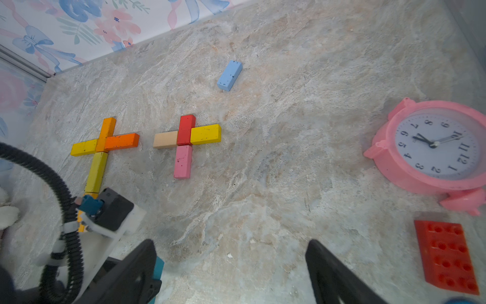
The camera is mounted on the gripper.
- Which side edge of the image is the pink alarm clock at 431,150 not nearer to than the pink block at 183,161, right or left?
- left
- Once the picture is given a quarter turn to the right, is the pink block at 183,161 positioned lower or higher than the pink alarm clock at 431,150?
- higher
